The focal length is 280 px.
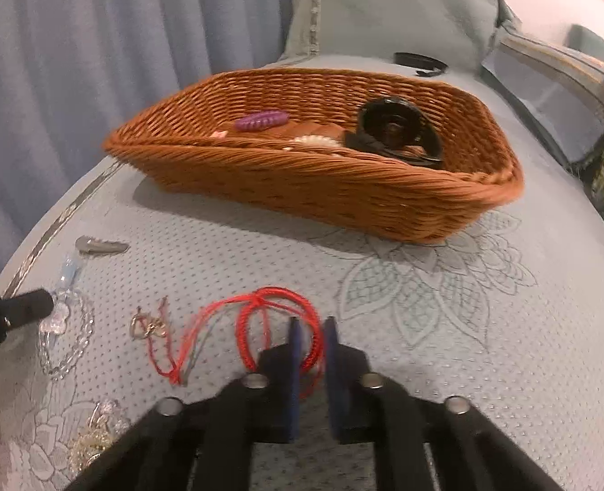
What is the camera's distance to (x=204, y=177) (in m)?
0.169

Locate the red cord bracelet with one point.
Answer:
(282,324)

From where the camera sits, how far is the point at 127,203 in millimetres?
224

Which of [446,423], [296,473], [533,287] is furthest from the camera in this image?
[533,287]

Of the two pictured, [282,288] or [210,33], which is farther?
[210,33]

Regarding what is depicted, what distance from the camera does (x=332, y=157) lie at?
0.112 metres

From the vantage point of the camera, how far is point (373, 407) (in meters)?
0.069

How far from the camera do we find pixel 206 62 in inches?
24.49

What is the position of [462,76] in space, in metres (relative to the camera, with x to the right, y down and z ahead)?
(0.482, -0.532, 0.632)

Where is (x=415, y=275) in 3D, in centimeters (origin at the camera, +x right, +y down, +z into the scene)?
(6.2, 1.6, 14.2)

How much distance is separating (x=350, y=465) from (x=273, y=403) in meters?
0.050

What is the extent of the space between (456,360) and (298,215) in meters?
0.126

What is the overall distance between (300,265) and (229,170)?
6.7cm

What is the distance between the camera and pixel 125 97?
464 mm

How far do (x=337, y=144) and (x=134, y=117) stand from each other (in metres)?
0.185

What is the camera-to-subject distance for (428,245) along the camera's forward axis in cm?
15.6

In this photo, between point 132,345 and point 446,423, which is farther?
point 132,345

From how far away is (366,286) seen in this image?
140mm
